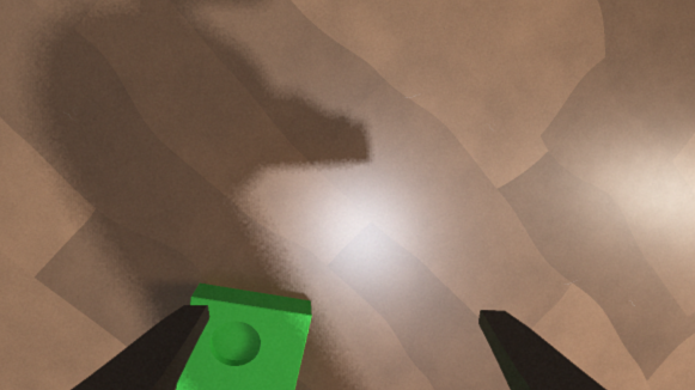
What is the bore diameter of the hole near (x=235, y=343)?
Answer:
About 3 centimetres.
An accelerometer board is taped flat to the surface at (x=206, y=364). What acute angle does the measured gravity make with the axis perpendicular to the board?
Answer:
About 0 deg.
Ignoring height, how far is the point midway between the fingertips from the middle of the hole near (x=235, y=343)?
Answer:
About 8 centimetres.
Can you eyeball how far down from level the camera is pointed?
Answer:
About 77 deg.
